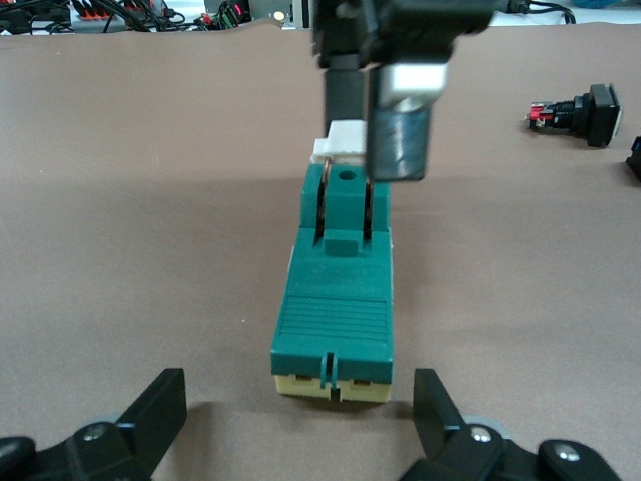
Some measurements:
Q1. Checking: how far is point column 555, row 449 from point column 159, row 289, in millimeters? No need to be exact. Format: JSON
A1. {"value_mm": 179}

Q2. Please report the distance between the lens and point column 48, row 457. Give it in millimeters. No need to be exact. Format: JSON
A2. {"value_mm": 104}

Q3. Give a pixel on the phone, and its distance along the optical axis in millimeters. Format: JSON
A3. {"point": null, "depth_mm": null}

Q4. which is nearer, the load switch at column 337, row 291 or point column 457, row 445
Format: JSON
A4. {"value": "point column 457, row 445"}

